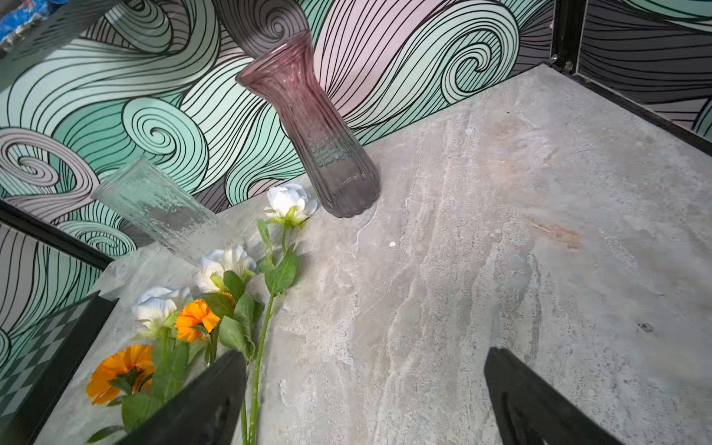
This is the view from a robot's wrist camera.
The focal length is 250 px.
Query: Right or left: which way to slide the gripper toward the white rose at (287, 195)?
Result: left
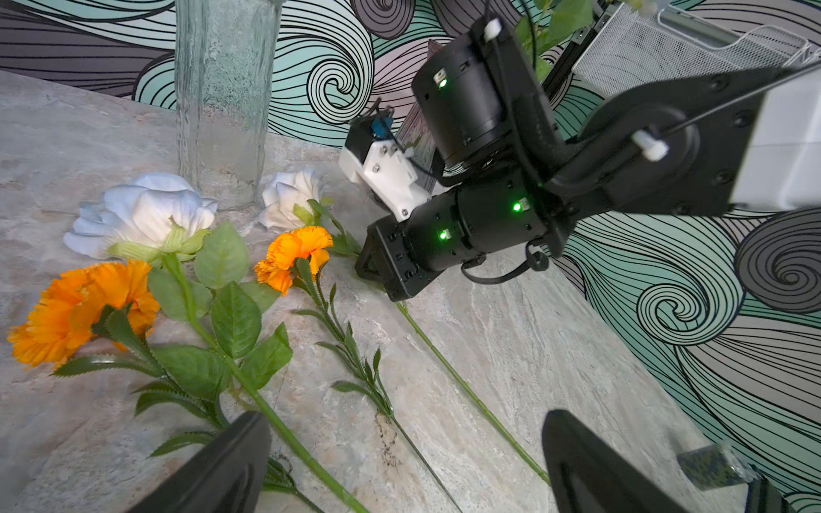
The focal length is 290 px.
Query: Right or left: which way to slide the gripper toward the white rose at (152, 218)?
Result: left
